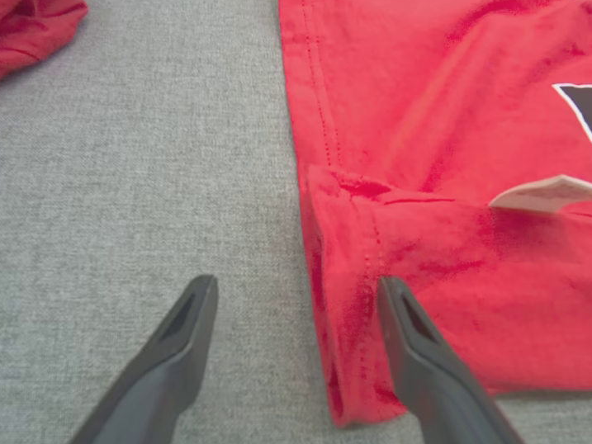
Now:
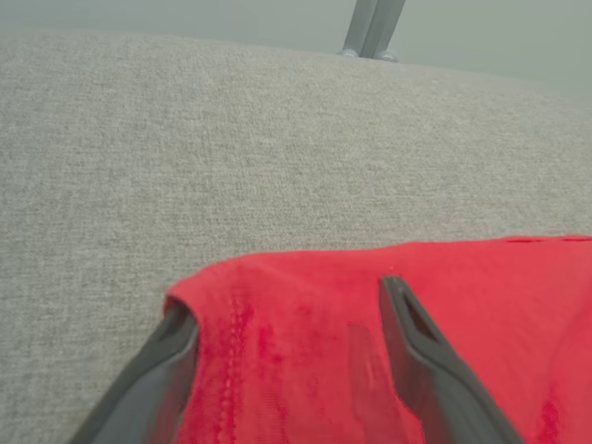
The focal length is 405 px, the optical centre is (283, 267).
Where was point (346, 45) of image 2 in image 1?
out of view
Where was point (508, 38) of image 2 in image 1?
out of view
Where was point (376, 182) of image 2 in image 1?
out of view
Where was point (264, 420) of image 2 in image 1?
[328, 11]
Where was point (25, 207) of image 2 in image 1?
out of view
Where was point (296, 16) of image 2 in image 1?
out of view
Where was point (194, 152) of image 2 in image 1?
out of view
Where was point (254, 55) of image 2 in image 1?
out of view
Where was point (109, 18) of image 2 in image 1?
out of view
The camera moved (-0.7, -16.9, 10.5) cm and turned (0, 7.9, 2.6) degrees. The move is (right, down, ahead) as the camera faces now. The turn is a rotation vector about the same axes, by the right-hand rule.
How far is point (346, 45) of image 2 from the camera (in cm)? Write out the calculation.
Same point in image 1: out of view, so can't triangulate
Depth by eye ≈ 57.3 cm
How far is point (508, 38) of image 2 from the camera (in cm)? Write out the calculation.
Same point in image 1: out of view, so can't triangulate
Depth by eye ≈ 60.8 cm
